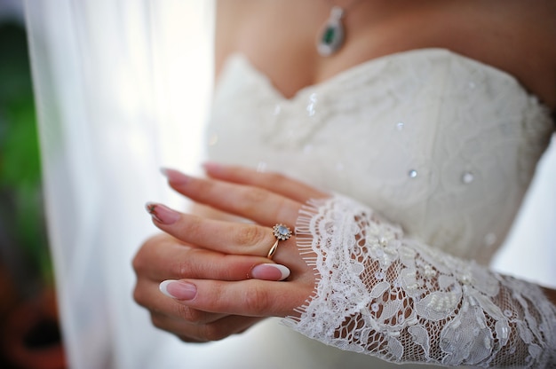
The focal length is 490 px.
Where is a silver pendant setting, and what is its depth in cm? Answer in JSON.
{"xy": [331, 34], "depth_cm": 31.8}
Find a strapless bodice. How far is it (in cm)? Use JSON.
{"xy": [396, 139], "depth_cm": 28.2}
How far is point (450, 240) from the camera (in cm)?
29.2
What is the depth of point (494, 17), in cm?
28.3
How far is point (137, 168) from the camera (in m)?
0.356
